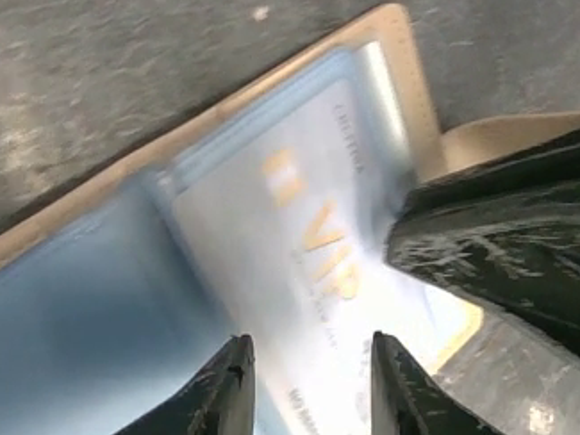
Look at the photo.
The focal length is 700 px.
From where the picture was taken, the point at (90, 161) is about 13.6cm away.
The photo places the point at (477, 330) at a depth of 22.4cm.
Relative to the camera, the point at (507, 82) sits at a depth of 20.8cm.
